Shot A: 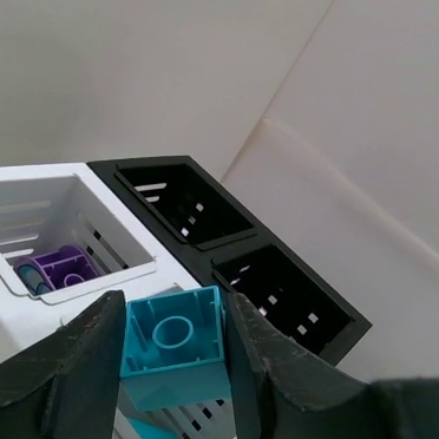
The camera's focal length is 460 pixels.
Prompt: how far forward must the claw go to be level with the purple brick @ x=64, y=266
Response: That'd be 7.8cm.

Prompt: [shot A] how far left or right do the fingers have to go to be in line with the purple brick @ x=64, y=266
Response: Best guess: 6.6cm left.

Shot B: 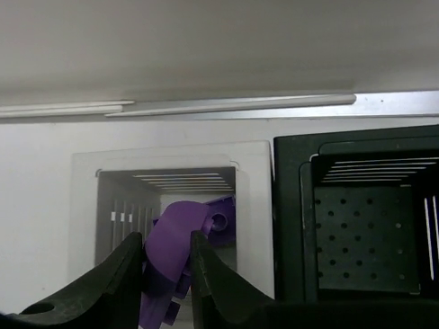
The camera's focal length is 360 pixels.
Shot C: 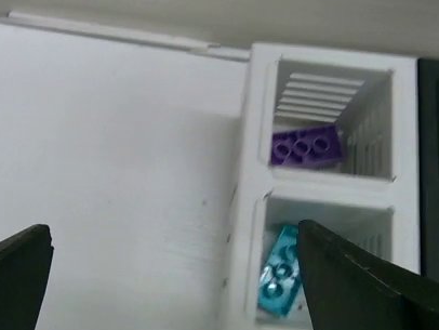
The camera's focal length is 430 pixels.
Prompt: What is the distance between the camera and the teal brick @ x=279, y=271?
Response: About 32.7cm from the camera.

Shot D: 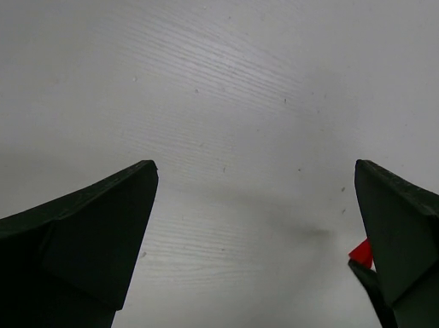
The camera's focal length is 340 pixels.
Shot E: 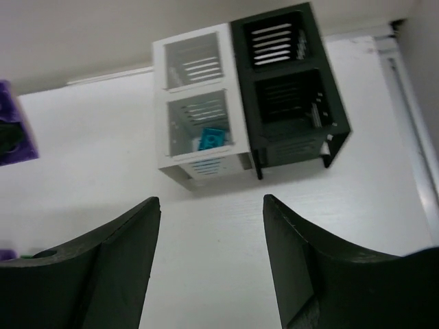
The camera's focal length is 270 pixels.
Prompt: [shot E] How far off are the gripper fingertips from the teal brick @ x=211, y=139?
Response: Around 26.6cm to the teal brick @ x=211, y=139.

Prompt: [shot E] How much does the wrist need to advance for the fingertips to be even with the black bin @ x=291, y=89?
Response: Roughly 21.4cm.

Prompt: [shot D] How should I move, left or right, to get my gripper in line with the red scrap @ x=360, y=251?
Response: Right, judging by the image.

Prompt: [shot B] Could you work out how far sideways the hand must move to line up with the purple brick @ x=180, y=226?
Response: 0.5cm right, more or less.

